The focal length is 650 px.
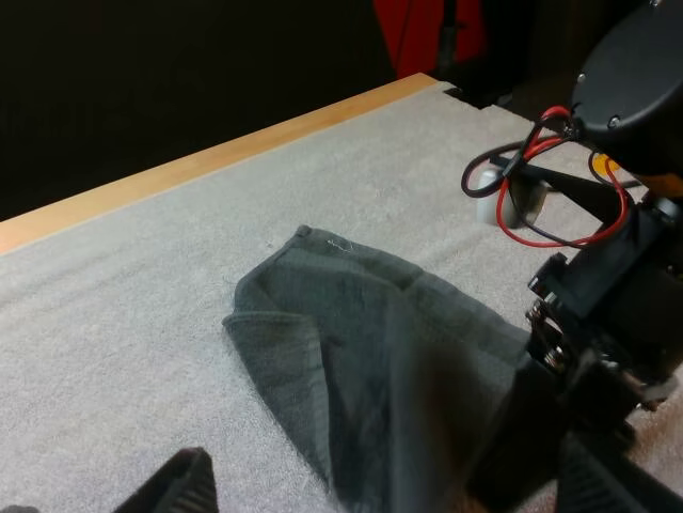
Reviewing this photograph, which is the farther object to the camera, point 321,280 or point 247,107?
point 247,107

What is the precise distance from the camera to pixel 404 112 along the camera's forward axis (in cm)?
83.8

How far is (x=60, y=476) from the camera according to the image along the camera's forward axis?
433 millimetres

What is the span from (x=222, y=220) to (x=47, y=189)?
478 mm

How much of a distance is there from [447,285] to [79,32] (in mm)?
668

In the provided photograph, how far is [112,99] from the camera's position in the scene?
3.217ft

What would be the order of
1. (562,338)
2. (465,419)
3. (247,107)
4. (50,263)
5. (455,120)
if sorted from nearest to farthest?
(562,338) → (465,419) → (50,263) → (455,120) → (247,107)

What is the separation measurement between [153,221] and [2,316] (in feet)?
0.530

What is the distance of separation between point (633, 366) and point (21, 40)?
2.913ft

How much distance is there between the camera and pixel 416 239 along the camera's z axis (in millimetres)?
631

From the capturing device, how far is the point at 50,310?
549mm

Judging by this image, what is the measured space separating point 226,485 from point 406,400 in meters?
0.134

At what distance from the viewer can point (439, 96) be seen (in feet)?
2.875

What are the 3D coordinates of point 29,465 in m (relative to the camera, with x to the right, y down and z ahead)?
(-0.219, 0.132, 0.439)

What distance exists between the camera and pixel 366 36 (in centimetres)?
118.5

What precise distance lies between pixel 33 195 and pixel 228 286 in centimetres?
56.1

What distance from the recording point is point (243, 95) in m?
1.093

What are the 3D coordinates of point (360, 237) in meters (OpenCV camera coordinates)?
(0.004, -0.029, 0.632)

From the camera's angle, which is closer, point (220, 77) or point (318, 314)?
point (318, 314)

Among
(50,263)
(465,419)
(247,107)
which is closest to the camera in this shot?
(465,419)

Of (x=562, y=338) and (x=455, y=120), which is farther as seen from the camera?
(x=455, y=120)

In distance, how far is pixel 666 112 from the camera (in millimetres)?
228

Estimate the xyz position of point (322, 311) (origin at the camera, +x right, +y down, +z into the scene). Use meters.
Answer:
(-0.028, 0.036, 0.542)
